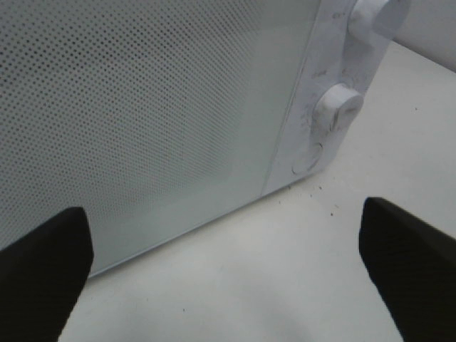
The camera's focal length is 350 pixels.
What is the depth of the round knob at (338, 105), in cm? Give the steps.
True size ≈ 3.7 cm
Endpoints: (323, 130), (350, 88)
Size in the image = √((350 - 323)² + (130 - 88)²) = 50 px
Depth = focal length · true size / size in the image = 350 · 3.7 / 50 = 25.9 cm
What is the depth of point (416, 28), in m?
0.620
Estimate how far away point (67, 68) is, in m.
0.145
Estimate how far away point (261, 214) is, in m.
0.321
